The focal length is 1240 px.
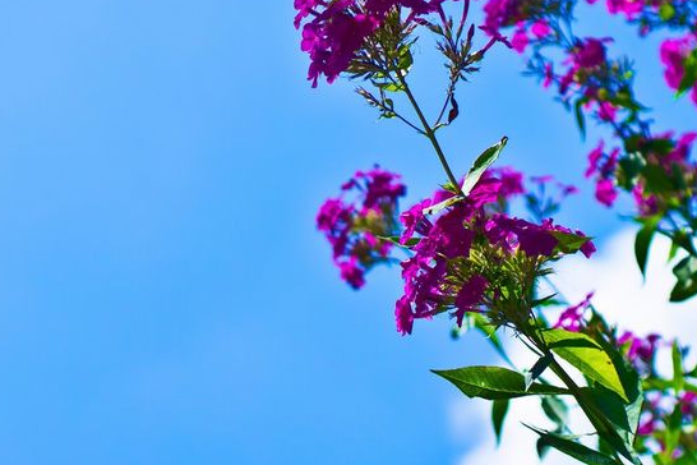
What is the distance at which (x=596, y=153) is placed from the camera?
4.00 m

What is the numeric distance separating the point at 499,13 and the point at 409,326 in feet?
6.78

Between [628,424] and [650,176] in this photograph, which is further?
[650,176]

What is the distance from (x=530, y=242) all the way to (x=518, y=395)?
0.25m

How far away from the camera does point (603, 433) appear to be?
2.07 m

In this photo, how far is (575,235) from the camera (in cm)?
207

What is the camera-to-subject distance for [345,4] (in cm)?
215

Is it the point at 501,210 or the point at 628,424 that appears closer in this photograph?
the point at 628,424

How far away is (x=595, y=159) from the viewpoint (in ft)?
13.1

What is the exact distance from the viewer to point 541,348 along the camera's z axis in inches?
80.8

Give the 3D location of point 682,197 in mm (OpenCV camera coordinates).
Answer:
(974, -102, 3708)

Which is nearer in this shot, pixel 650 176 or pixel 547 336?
pixel 547 336

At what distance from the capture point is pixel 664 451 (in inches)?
152

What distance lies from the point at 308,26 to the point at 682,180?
74.2 inches

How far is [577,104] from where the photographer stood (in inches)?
155

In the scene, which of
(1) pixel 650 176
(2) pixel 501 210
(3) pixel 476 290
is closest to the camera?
(3) pixel 476 290

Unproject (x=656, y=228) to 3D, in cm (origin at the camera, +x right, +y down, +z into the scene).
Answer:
(90, -1, 371)

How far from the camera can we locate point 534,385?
6.75 ft

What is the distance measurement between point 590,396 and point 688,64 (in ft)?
6.83

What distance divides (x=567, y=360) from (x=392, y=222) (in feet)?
5.44

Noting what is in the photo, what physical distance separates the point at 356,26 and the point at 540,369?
2.13 feet

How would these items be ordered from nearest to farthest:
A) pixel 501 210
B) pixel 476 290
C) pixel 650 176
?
pixel 476 290 → pixel 501 210 → pixel 650 176

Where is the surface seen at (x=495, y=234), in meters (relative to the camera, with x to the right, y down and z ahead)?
(0.24, 0.00, 2.08)
